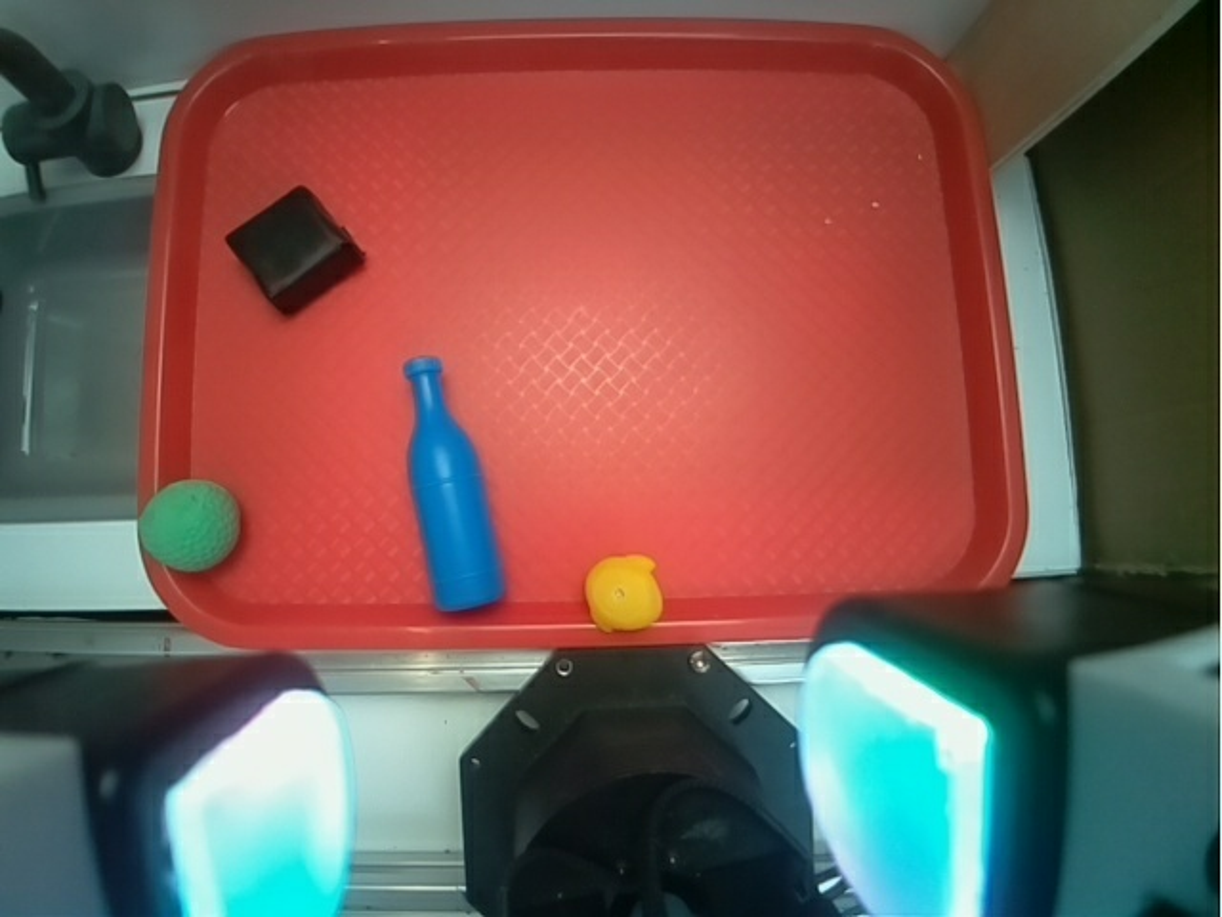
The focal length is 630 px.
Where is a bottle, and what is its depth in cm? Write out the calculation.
Location: (449, 486)
Edge pixels: (423, 357), (473, 610)
Span in the image = √((473 − 423)² + (610 − 357)²) = 258 px
True span ≈ 11.5 cm
Distance from the camera = focal length × true span ÷ span in the image = 630 × 11.5 ÷ 258 = 28.1 cm
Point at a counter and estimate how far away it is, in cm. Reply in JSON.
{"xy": [405, 740], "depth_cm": 29.0}
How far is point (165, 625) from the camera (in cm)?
29.0
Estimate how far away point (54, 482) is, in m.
0.300
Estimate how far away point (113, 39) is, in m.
0.284
